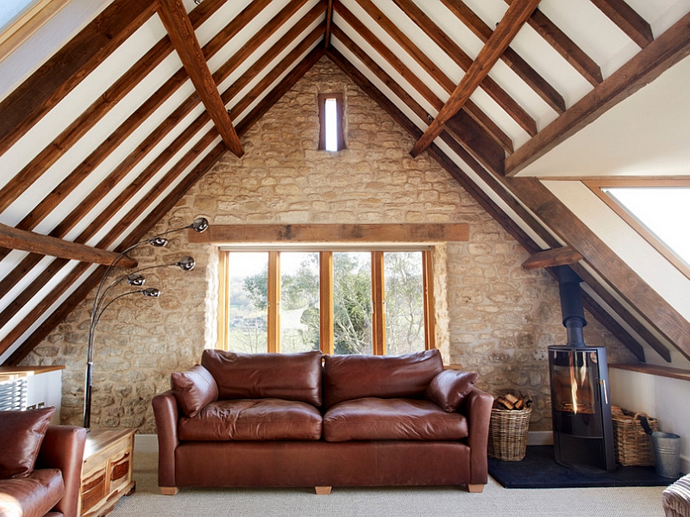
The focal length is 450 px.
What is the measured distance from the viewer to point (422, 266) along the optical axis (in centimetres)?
497

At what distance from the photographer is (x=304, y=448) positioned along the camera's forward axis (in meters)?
3.30

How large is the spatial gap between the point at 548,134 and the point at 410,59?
1.41 metres

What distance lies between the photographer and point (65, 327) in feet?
14.6

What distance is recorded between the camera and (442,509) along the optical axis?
3.02 metres

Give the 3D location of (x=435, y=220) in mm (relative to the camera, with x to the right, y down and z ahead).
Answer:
(935, -400, 4748)

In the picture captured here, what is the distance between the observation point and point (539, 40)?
2.71 meters

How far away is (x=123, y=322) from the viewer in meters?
4.48

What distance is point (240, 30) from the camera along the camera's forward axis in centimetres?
327

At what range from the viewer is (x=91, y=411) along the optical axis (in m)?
4.37

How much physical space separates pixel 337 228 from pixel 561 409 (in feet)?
8.56

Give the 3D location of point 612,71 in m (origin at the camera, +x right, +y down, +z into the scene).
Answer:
(1.40, -0.98, 2.41)

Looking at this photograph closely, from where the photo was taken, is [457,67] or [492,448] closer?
[457,67]

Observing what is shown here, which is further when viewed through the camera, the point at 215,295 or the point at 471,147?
the point at 215,295

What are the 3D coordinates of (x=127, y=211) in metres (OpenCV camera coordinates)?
(-1.99, -0.43, 4.08)

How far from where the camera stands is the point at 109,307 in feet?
14.7

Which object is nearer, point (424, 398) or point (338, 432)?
point (338, 432)

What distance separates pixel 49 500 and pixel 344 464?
1.85m

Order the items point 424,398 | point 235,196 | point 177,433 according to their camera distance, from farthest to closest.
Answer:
point 235,196, point 424,398, point 177,433

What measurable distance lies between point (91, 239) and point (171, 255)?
83 cm

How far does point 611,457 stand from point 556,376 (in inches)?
28.1

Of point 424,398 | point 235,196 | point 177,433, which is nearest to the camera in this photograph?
point 177,433

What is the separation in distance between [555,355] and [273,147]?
3404 mm
